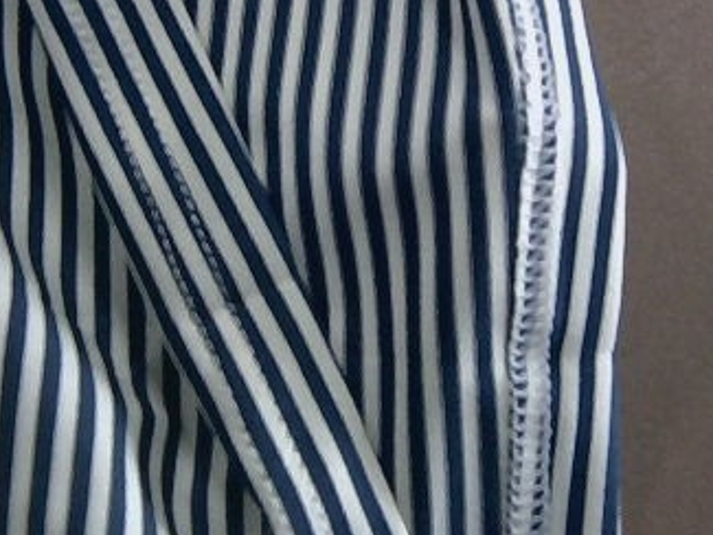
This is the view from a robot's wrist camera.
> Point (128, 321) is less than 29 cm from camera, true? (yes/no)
Yes
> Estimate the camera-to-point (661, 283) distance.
19.2 cm
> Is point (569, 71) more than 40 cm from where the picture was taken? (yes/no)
No
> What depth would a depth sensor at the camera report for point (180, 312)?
17.9 cm
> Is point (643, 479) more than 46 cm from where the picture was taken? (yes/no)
No
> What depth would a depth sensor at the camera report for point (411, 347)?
17.5 cm
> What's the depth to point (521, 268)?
17.2 cm
